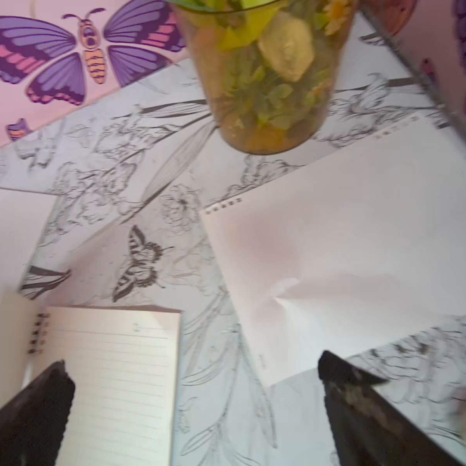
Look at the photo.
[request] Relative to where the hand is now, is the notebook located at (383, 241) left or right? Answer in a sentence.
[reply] Horizontally, the notebook located at (383, 241) is offset from the gripper to the right.
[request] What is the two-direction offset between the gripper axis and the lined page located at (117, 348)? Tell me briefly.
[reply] Move 0.089 m to the left and 0.154 m down.
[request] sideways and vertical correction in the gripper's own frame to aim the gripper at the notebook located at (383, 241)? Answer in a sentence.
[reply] The gripper should go 0.179 m to the right and 0.034 m down.
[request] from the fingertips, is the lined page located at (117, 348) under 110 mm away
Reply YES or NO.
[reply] NO.
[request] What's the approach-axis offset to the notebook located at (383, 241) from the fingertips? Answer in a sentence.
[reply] The notebook located at (383, 241) lies ahead of the gripper tips, along the gripper axis, by 0.157 m.
